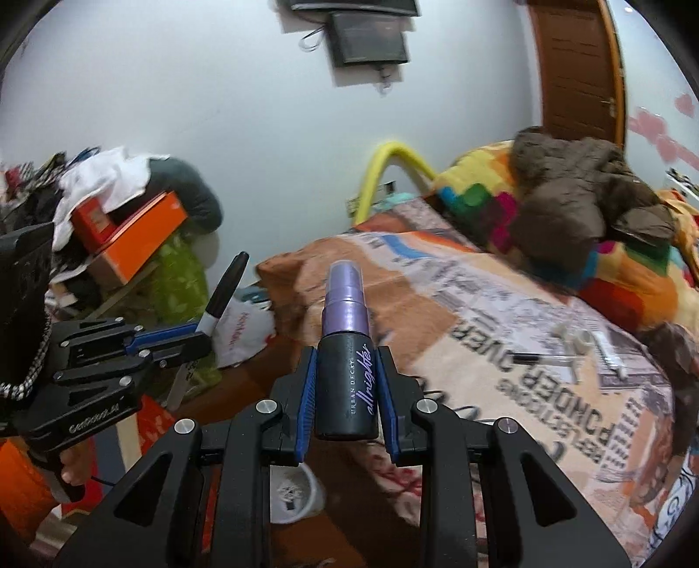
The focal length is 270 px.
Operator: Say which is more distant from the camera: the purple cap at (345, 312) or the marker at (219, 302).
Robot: marker
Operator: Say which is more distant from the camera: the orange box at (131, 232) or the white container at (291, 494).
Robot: white container
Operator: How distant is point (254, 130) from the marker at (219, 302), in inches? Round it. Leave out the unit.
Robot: 41
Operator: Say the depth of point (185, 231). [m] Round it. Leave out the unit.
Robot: 0.91
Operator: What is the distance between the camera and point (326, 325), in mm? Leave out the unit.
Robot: 119
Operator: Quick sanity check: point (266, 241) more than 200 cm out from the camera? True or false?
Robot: false
